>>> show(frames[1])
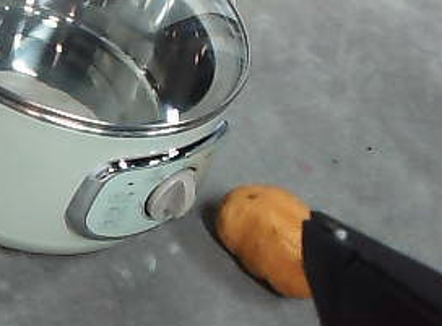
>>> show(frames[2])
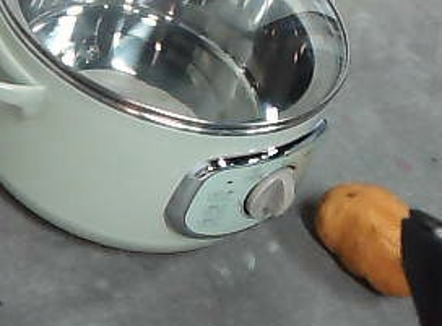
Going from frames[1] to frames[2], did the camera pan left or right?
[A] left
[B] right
[A] left
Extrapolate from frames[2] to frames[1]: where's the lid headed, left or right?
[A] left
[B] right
[A] left
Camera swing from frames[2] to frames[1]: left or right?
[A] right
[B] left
[A] right
